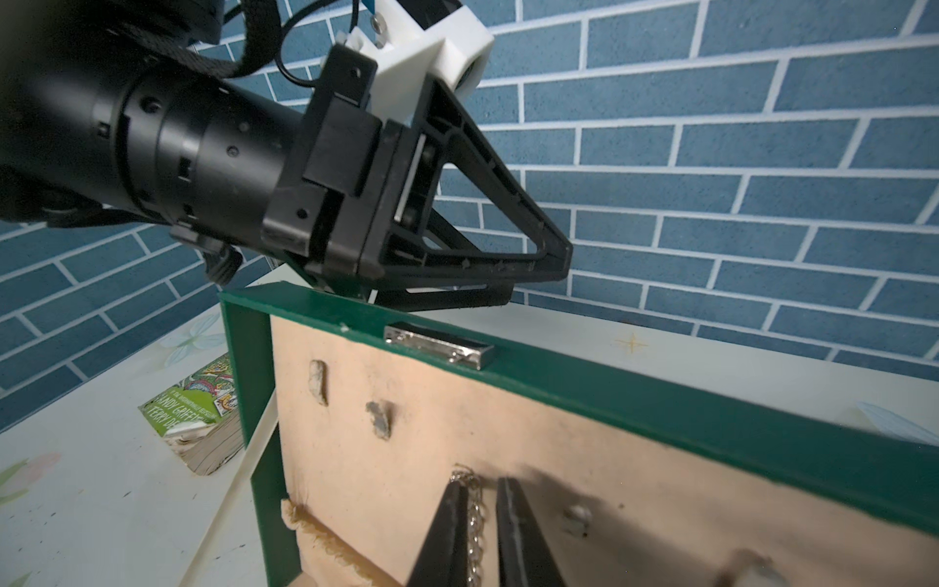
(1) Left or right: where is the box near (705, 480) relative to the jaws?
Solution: Right.
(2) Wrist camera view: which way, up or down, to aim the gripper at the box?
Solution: Up.
